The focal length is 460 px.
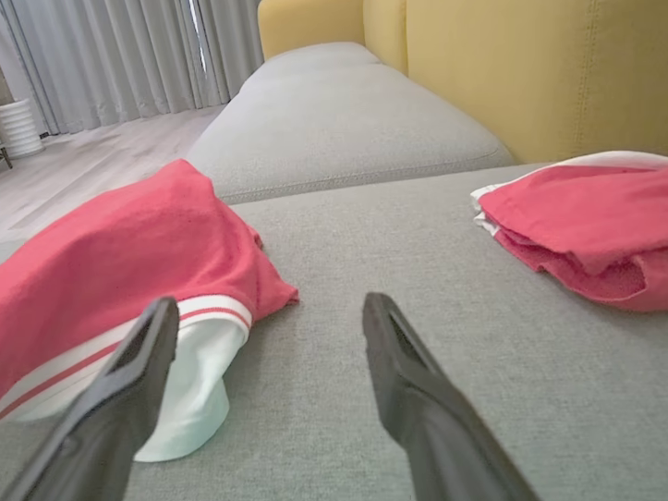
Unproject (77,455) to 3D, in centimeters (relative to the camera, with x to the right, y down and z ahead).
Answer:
(-3.8, 3.0, 6.1)

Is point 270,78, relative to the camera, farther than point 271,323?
Yes

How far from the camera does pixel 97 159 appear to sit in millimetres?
2524

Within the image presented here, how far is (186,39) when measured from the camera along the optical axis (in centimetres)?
343.5

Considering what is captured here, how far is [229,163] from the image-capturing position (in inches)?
28.10

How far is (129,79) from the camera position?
138.82 inches

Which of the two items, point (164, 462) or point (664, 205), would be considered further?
point (664, 205)

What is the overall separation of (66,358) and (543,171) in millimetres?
343

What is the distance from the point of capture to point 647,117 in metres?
0.593

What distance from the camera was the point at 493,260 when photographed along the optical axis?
1.051 ft

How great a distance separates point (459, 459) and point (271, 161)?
2.168 ft

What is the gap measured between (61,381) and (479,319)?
0.226 meters

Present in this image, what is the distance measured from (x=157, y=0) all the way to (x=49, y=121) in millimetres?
1369

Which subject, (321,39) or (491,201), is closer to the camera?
(491,201)

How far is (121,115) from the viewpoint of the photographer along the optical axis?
3.640 meters

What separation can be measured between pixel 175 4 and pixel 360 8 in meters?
1.596

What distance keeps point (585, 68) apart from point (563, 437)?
1.733 feet

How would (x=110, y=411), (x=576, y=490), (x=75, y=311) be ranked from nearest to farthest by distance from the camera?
(x=110, y=411) < (x=576, y=490) < (x=75, y=311)

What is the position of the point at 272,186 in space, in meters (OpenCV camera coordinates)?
(-0.091, -0.093, 0.658)

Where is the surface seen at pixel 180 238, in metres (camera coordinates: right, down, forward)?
(-0.087, -0.007, 0.250)

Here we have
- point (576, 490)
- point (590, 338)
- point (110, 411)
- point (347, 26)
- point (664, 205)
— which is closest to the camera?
point (110, 411)

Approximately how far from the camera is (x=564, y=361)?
23.8cm

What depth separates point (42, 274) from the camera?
20.0cm
